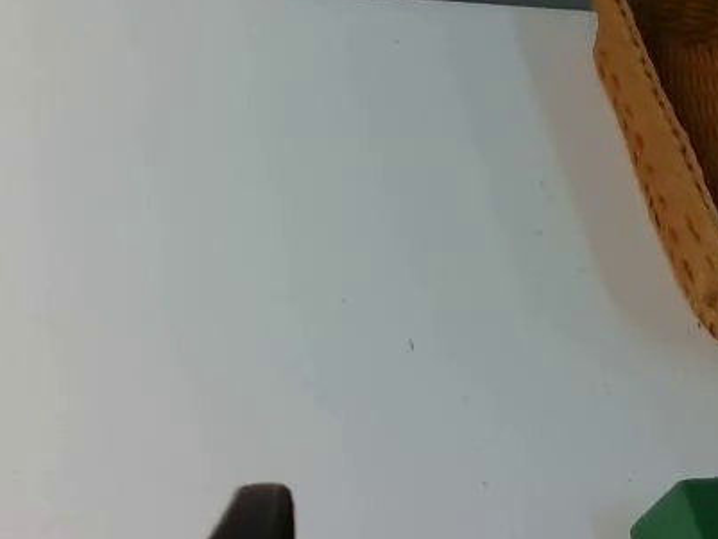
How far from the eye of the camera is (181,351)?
505 mm

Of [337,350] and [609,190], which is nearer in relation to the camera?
[337,350]

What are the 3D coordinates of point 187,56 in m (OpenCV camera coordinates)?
(-0.099, -0.123, 0.631)

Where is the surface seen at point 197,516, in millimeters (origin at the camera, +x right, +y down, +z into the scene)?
(-67, 102, 457)

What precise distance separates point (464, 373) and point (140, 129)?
21.6 cm

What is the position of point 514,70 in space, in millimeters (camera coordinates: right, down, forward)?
(99, -126, 695)

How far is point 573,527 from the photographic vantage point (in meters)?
0.497

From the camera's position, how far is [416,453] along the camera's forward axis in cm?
50.1

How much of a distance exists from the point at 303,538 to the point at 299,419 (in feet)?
0.185

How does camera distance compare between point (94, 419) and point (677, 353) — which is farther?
point (677, 353)

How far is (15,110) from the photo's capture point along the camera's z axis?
22.57 inches

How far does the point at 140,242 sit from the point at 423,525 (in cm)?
19.3

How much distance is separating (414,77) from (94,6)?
0.637 feet

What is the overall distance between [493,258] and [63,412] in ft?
0.786

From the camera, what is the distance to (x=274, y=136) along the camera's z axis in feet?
1.989

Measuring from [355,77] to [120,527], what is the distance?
0.316m

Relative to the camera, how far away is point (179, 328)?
1.680ft

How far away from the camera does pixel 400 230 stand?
23.03 inches

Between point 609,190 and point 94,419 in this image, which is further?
point 609,190

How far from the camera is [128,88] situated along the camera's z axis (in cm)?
60.2

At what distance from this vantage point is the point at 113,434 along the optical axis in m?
0.471
